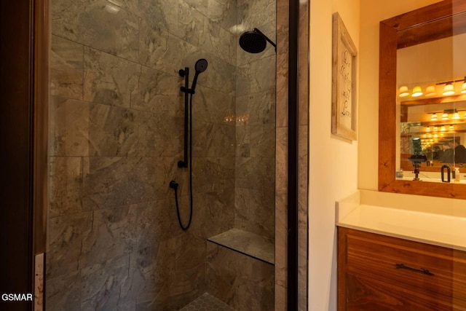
Estimate the distance that separates the framed wall art near (344, 82) and the shower hose near (190, 172). Measure in m. Just the number.
0.98
Work out whether the shower hose or the framed wall art is the more distant one.
shower hose
Can you estimate how far the spot at (212, 76) is from the handheld shower head near (198, 71)? Measure in m. Just the number.
0.17
What's the depth of the handheld shower head near (198, 71) in this frame? Measure in m. Just the number.
1.52
Measure how far the spot at (122, 0) and the spot at (70, 11) are from each other. Measure in m. Just the number.
0.26
Which is the far one, the spot at (212, 76) or the spot at (70, 11)?
spot at (212, 76)
